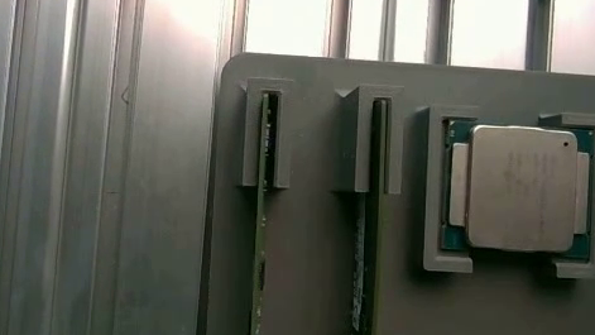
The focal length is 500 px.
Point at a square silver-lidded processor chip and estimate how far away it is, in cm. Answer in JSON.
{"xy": [523, 168], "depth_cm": 17.0}
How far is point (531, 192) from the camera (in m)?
0.17
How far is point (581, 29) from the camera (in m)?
0.19
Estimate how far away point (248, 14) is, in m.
0.19
